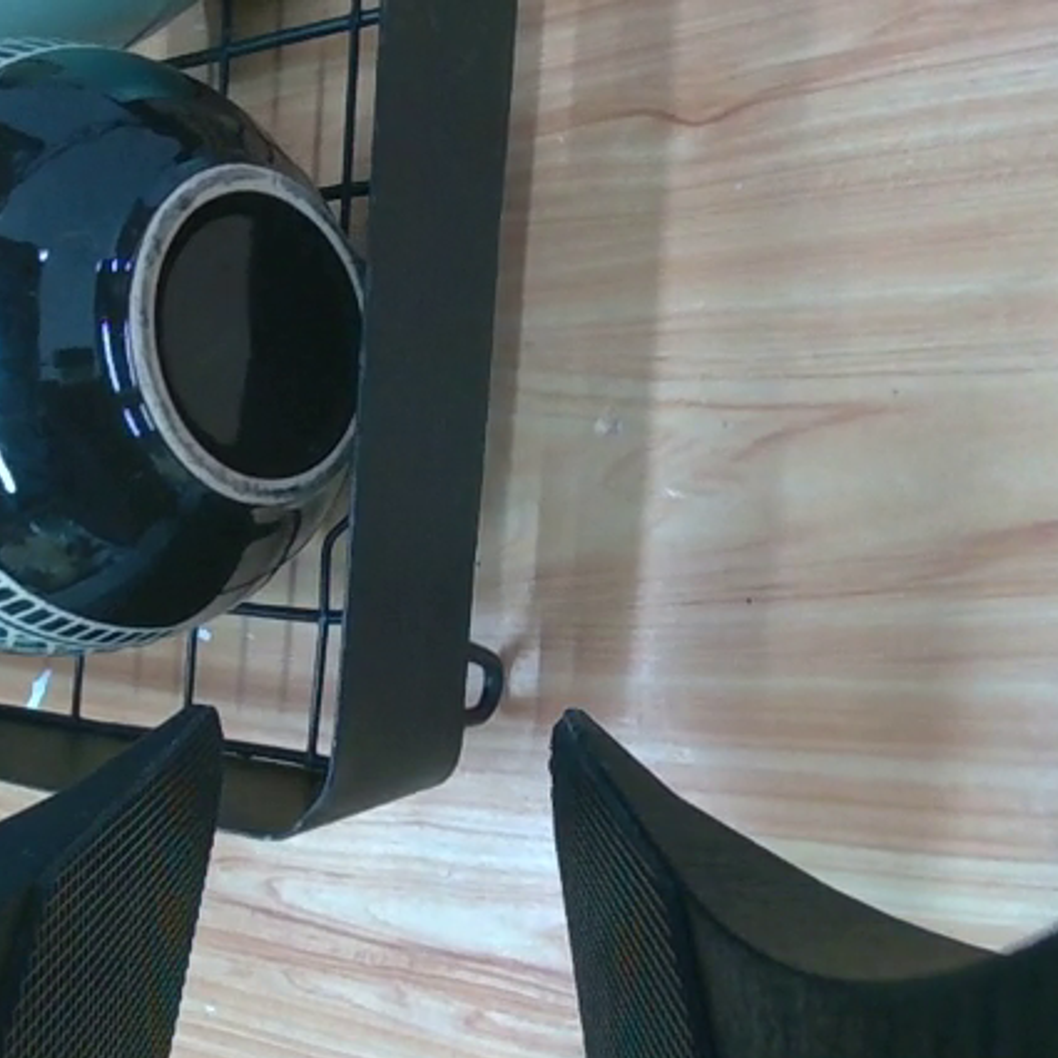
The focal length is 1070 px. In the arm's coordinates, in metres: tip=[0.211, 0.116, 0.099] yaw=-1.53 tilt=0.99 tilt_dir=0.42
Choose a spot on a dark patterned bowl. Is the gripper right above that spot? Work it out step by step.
Dark patterned bowl: pixel (51, 285)
Going straight down, the gripper lands at: (605, 695)
Error right in the picture ≈ -0.042 m
Error up in the picture ≈ 0.063 m
Picture right, in the arm's axes = (cos(yaw), sin(yaw)) = (cos(-1.53), sin(-1.53)) = (0.041, -0.999)
Picture up, in the arm's axes = (-sin(yaw), cos(yaw)) = (0.999, 0.041)
Move = error right × picture right + error up × picture up = -0.042 × (0.041, -0.999) + 0.063 × (0.999, 0.041) = (0.061, 0.045) m
Goal = tip + move = (0.211, 0.116) + (0.061, 0.045) = (0.272, 0.161) m
Length of the move = √(0.061² + 0.045²) = 0.076 m
Lined up (within 0.02 m)? 0.076 ≥ 0.02, so no
